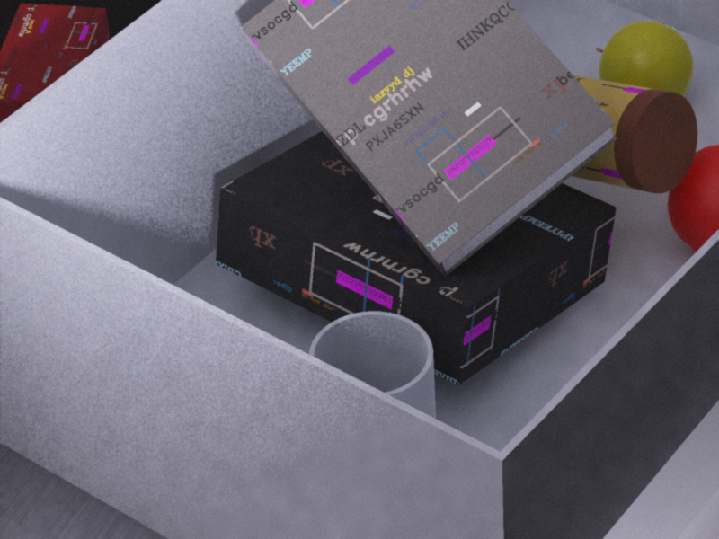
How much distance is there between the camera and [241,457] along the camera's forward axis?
150.7cm

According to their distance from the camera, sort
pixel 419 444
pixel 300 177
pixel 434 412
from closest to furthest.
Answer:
pixel 419 444 → pixel 434 412 → pixel 300 177

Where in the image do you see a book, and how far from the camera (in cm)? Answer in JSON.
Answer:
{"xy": [436, 108], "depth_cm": 163.7}

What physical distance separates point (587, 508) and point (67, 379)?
1.075ft

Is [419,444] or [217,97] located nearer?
[419,444]

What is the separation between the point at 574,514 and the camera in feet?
4.760

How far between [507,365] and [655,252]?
14.5 cm

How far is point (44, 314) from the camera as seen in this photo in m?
1.556

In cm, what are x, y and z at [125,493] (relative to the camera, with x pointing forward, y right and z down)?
(161.8, -14.2, 13.6)

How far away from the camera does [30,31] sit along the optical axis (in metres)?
1.728

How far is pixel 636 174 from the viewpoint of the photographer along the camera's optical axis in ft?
5.588

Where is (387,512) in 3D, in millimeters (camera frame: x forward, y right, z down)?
(1443, 15, 131)

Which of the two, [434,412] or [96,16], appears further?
[96,16]

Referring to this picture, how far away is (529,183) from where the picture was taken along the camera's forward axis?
1.617 meters

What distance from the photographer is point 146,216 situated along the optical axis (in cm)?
172.3

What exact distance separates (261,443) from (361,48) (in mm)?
293

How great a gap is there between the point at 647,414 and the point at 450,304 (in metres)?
0.188

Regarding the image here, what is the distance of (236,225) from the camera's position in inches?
67.49
